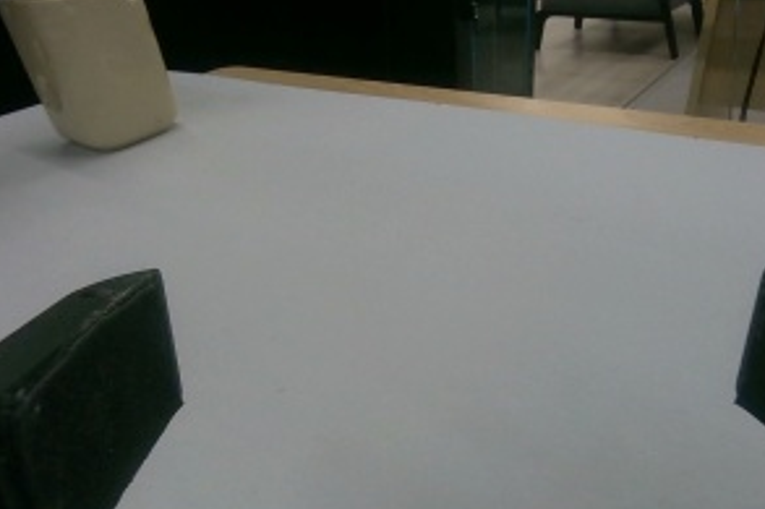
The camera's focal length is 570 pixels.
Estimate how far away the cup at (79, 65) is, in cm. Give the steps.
Physical size ≈ 9.8 cm
Endpoints: (31, 82), (154, 40)
Size in the image = √((154 - 31)² + (82 - 40)²) = 130 px
Distance = focal length · physical size / size in the image = 570 · 9.8 / 130 = 43.0 cm
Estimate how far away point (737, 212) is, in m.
0.29
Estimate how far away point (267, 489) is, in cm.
17.9
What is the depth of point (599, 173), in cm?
34.0
